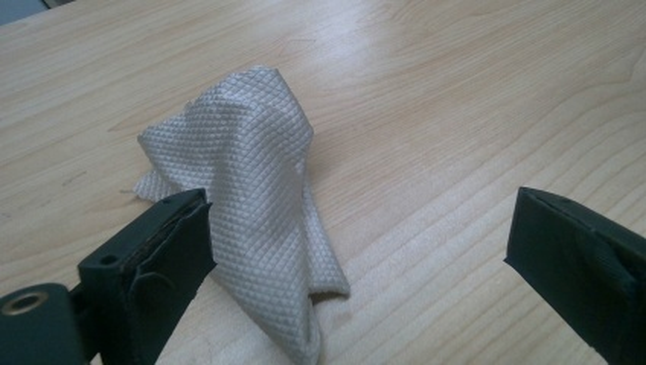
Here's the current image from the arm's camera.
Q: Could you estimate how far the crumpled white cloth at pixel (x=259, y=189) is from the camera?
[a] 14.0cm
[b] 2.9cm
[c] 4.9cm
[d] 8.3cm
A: a
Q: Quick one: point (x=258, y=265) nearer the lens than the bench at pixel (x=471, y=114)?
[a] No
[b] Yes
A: b
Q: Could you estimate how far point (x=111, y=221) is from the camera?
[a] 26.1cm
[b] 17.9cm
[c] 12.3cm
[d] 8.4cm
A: b
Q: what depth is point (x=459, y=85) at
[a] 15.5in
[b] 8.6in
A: b
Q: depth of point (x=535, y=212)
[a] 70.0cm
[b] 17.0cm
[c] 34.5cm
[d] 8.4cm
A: d
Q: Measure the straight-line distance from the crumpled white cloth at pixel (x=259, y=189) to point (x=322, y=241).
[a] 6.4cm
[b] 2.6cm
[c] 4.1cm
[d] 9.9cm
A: c
